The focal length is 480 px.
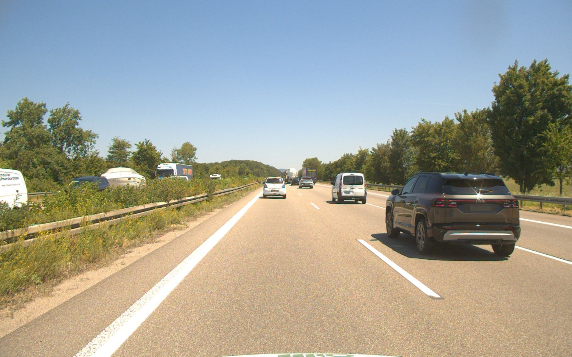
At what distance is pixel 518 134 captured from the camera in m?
34.8

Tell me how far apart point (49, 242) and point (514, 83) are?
1399 inches

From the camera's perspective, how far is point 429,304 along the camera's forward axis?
5.86 m

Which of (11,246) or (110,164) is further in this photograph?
(110,164)

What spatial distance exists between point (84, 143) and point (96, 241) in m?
59.1

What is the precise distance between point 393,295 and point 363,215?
535 inches

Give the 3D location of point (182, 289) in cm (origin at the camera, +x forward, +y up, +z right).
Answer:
(655, -149, -147)

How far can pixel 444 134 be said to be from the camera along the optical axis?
54394 mm

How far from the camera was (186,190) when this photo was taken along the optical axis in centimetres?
1776

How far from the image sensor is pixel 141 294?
6.25m

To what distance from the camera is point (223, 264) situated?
8528 mm

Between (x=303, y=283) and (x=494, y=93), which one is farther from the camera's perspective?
(x=494, y=93)

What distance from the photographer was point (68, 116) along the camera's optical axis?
62.9 metres

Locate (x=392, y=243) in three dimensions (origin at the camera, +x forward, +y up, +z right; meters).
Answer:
(11.38, -1.54, 2.40)

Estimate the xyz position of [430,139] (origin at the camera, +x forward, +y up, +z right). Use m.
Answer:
(54.24, 3.86, 15.82)

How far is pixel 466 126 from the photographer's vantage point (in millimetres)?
46592

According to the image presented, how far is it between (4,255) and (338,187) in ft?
80.4

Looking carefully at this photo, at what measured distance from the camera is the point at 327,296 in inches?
244

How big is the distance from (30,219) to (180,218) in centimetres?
783

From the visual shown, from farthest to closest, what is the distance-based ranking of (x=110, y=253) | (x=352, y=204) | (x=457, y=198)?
(x=352, y=204) → (x=110, y=253) → (x=457, y=198)

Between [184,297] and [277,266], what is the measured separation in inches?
99.9

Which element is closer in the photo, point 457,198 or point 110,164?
point 457,198

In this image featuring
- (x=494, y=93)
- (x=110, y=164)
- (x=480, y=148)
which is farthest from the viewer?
(x=110, y=164)
